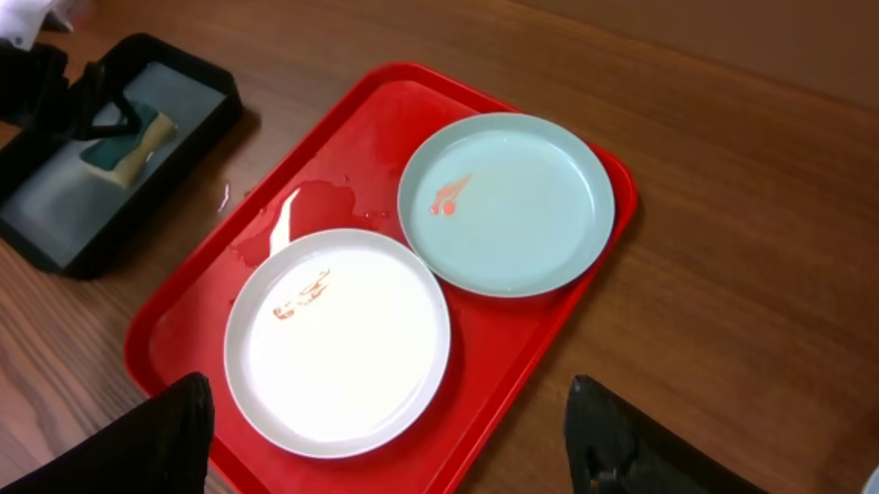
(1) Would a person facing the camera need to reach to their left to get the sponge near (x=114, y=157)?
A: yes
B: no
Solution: B
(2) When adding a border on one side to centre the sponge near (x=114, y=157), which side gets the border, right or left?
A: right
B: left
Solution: B
